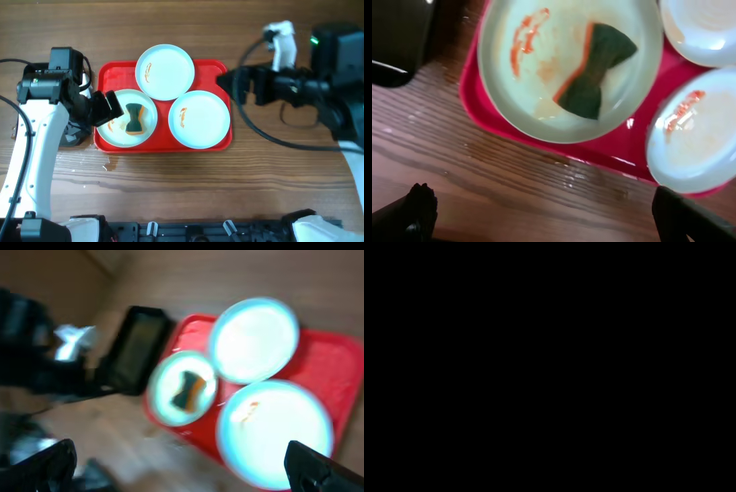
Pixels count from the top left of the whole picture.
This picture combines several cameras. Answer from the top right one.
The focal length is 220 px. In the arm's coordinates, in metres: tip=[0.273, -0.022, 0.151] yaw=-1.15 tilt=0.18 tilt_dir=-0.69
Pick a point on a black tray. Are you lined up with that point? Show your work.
Black tray: at (375, 33)
Going straight down, the gripper lands at: (520, 99)
Gap right in the image: about -0.130 m
Gap up in the image: about 0.066 m
Image right, in the arm's axes = (cos(yaw), sin(yaw)) = (cos(-1.15), sin(-1.15)) = (0.408, -0.913)
Image up, in the arm's axes = (-sin(yaw), cos(yaw)) = (0.913, 0.408)
Move = gap right * image right + gap up * image up = -0.130 * (0.408, -0.913) + 0.066 * (0.913, 0.408) = (0.007, 0.146) m
Goal = tip + move = (0.273, -0.022) + (0.007, 0.146) = (0.280, 0.124) m
Length of the move = sqrt(0.007^2 + 0.146^2) = 0.146 m
Lined up (within 0.02 m)? 0.146 >= 0.02, so no
